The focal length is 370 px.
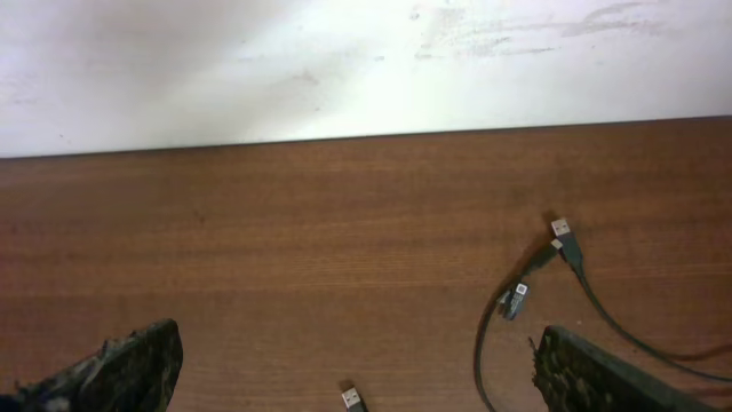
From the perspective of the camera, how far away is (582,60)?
0.27m

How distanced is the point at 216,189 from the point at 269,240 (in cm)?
7.9

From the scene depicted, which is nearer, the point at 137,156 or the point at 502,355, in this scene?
the point at 502,355

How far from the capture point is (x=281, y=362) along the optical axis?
1.062 ft

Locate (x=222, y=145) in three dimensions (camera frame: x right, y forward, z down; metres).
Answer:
(-0.147, 0.387, -0.062)

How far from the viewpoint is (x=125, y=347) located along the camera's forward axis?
2.93 inches

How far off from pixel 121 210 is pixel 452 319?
1.122 feet

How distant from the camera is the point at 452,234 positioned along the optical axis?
0.34 meters

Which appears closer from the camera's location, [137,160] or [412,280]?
[412,280]

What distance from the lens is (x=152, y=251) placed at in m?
0.36

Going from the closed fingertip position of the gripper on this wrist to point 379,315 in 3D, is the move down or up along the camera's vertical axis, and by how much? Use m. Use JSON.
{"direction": "down", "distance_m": 0.062}

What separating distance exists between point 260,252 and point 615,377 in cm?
31.9

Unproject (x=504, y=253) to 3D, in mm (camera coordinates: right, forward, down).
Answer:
(127, 333, 43)

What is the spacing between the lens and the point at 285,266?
34.7 cm

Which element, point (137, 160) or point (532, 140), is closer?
point (532, 140)

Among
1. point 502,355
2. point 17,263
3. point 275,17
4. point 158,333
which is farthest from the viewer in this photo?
point 17,263

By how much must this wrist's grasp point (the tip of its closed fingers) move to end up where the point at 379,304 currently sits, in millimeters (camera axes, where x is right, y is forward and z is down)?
(15, 235, 53)

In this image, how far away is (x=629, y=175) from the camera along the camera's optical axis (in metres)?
0.34

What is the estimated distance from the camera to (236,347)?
0.33 m

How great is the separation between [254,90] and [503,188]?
23.8 cm

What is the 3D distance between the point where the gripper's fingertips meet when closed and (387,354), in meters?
0.24

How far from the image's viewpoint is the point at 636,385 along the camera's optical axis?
0.208 ft

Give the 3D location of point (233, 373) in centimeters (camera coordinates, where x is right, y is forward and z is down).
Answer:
(-11.3, 32.4, 14.7)

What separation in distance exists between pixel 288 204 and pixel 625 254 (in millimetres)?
308

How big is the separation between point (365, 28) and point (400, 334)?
0.24 m

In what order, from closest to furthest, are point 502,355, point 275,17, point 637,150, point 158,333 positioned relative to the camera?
point 158,333
point 275,17
point 502,355
point 637,150

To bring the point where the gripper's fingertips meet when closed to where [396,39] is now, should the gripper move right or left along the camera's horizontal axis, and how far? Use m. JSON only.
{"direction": "right", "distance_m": 0.022}
